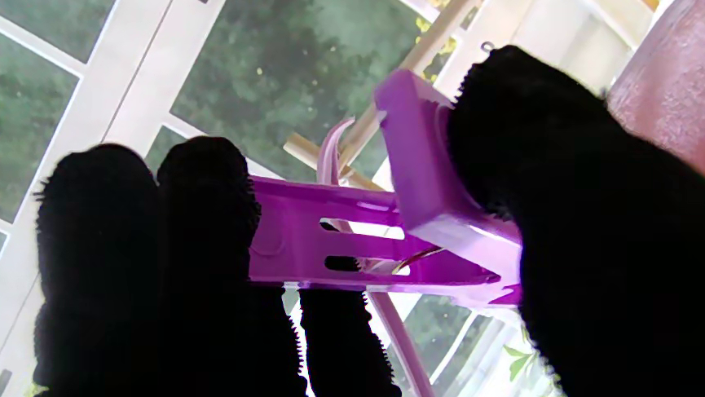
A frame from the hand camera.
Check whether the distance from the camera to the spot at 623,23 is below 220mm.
no

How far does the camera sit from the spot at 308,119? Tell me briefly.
In camera coordinates, the spot at 308,119 has a depth of 470mm.

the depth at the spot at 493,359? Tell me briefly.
The camera sees the spot at 493,359 at a depth of 639mm.

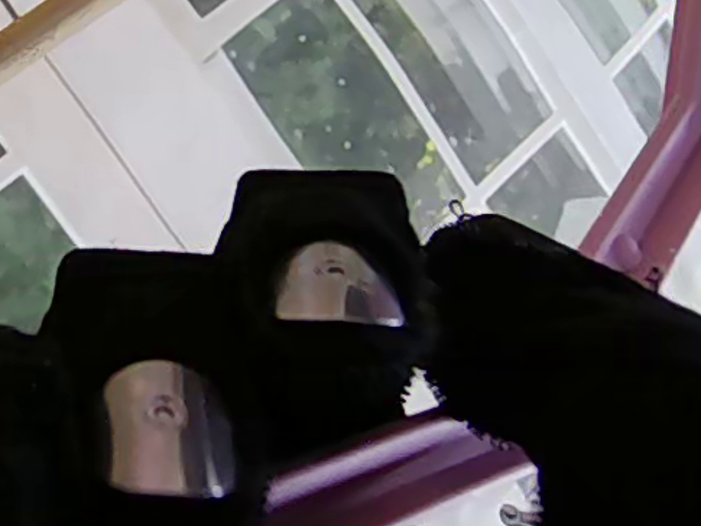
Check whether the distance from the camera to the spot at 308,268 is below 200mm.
yes

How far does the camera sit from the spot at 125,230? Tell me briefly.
In camera coordinates, the spot at 125,230 has a depth of 441mm.

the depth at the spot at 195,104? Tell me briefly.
The camera sees the spot at 195,104 at a depth of 461mm.

